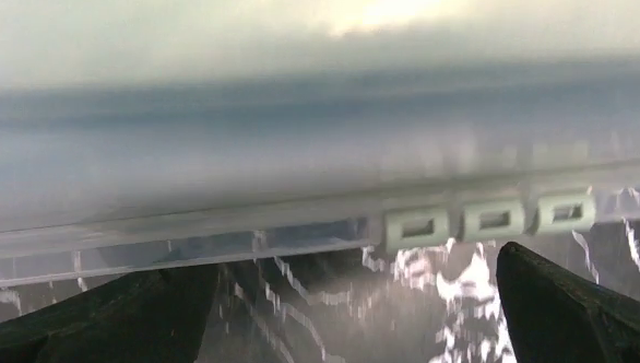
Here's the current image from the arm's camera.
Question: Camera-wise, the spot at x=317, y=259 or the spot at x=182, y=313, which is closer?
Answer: Pretty sure it's the spot at x=182, y=313.

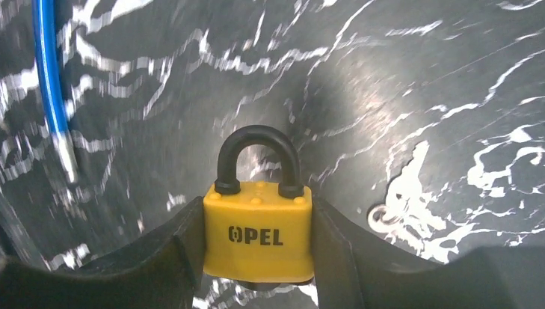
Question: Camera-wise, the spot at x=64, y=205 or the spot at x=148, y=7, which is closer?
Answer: Pretty sure it's the spot at x=148, y=7.

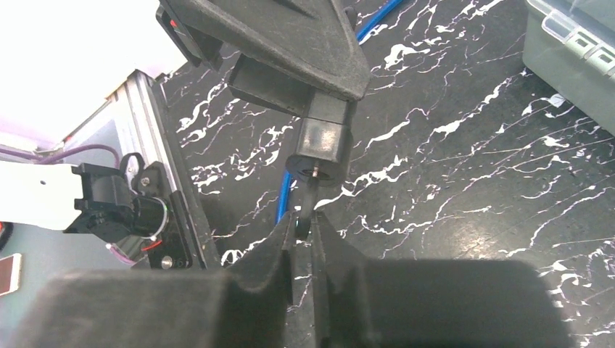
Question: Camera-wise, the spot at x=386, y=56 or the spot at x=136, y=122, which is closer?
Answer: Pretty sure it's the spot at x=386, y=56.

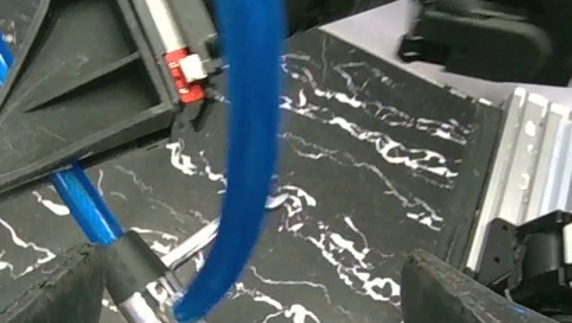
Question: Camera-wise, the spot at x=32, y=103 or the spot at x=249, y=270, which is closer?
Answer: Pretty sure it's the spot at x=32, y=103.

